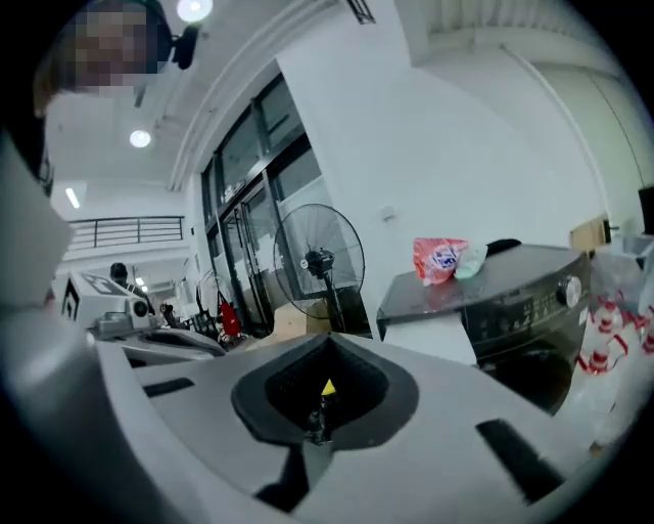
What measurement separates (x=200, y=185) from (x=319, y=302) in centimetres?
443.1

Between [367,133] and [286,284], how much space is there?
1835 mm

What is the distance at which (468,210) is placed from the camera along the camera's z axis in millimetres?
768

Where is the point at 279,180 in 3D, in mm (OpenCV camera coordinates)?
(-702, -1131, 2032)

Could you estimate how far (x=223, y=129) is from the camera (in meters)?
2.447

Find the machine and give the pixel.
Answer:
[511,298]

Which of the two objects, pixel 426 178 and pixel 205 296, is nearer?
pixel 426 178

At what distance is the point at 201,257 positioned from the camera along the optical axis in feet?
9.817

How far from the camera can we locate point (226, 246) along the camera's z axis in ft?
9.049

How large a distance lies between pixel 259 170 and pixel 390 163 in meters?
1.902

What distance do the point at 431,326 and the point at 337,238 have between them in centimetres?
98.7

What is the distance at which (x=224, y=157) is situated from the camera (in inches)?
110.55

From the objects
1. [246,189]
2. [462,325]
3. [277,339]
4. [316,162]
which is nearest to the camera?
[462,325]

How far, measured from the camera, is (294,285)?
1918mm

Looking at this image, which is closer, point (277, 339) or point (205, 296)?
point (277, 339)

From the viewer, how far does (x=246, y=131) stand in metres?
2.313

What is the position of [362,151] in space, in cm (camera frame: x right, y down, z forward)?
(26.7, -84.1, 105.6)

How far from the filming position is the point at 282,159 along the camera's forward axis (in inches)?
73.80
